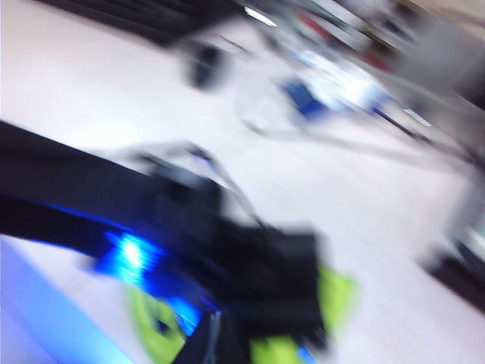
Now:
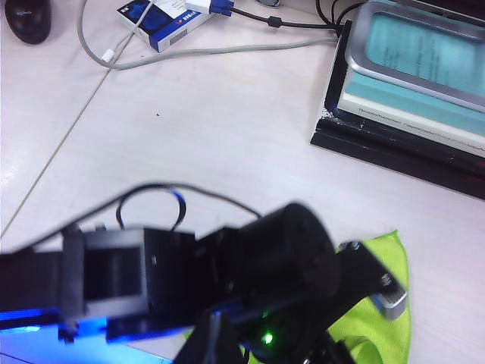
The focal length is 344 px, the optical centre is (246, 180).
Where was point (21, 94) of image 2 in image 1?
[174, 130]
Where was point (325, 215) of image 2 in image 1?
[424, 360]
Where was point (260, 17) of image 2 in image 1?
[405, 129]
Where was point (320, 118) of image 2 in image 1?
[447, 253]
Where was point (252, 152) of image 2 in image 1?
[363, 260]
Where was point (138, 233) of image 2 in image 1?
moved
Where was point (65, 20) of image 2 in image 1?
[228, 77]
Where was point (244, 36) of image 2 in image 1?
[383, 140]
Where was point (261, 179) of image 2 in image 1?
[365, 292]
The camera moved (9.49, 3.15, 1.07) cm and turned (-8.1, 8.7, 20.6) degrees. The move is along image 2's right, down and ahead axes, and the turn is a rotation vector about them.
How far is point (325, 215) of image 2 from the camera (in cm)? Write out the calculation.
In image 1: (424, 360)
Lens distortion: small
With the camera's turn undone = (424, 360) rotated by (8.1, -8.7, -20.6) degrees = (393, 237)
Disparity in x = 393 - 325 = 68 px
Pixels from centre = 393 - 246 = 147 px
Depth = (focal length * move right - pixels from centre * move ahead) / disparity = (344 * 9.49 - 147 * 1.07) / 68 = (3264.56 - 157.29) / 68 = 3107.27 / 68 = 45.7 cm
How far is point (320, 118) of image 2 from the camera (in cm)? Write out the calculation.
In image 1: (447, 253)
Lens distortion: small
With the camera's turn undone = (447, 253) rotated by (8.1, -8.7, -20.6) degrees = (385, 141)
Disparity in x = 385 - 320 = 65 px
Pixels from centre = 385 - 246 = 139 px
Depth = (focal length * move right - pixels from centre * move ahead) / disparity = (344 * 9.49 - 139 * 1.07) / 65 = (3264.56 - 148.73) / 65 = 3115.83 / 65 = 47.9 cm
